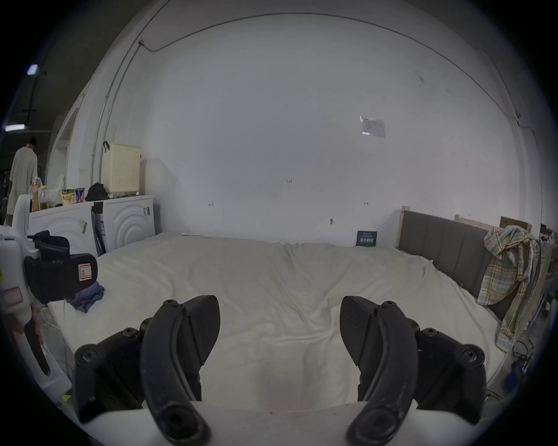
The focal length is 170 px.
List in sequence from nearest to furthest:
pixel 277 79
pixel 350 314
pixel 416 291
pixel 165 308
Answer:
1. pixel 165 308
2. pixel 350 314
3. pixel 416 291
4. pixel 277 79

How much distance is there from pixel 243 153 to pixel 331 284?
1109 mm

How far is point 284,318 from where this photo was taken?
43.7 cm

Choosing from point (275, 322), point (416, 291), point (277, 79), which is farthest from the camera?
point (277, 79)

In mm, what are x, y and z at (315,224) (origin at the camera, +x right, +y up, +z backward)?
(279, -13, -1236)

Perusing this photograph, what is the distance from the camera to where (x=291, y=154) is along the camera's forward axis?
1172 mm

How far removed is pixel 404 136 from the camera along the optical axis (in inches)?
40.04

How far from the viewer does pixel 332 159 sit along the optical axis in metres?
1.141

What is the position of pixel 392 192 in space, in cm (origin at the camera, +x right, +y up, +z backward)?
(91.8, 24.4, -111.7)

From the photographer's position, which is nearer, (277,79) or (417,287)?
(417,287)

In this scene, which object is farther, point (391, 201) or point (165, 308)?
point (391, 201)

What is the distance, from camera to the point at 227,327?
381 mm

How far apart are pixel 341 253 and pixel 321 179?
0.561 metres

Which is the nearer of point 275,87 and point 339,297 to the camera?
point 339,297

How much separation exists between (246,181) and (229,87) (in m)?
0.924

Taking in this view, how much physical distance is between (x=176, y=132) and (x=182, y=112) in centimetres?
22.5

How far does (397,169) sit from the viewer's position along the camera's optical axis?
1080mm

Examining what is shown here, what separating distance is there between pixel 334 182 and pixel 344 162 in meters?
0.182

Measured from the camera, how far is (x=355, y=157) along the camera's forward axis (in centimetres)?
111.6

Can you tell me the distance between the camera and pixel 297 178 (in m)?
1.197

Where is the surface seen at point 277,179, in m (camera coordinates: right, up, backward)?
(-0.014, 0.329, -1.216)

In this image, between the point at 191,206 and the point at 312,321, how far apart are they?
1.339m

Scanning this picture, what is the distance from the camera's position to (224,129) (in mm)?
1194
